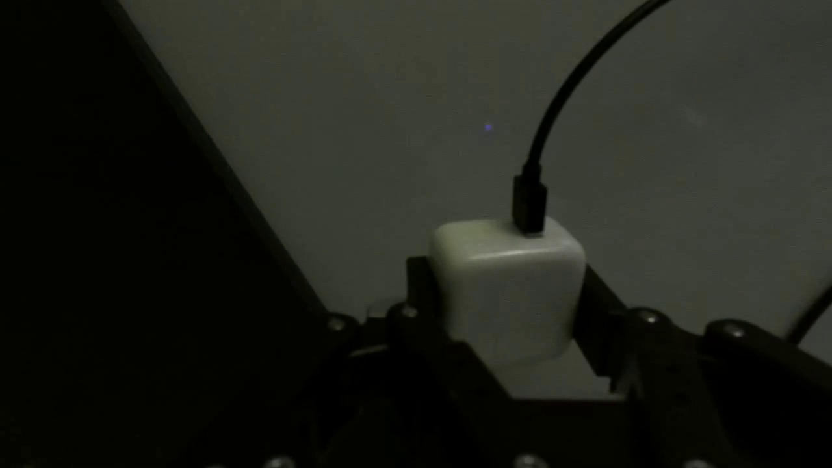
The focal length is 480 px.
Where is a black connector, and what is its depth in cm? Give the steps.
Pixel: (530, 190)
Opposite edges: (529, 166), (529, 233)
Apparent size = 233 - 166 = 67 px
Physical size ≈ 2.1 cm
Depth = focal length · physical size / apparent size = 480 · 2.1 / 67 = 15.0 cm
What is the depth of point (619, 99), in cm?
18.5
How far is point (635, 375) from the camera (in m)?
0.10
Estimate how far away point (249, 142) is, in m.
0.23
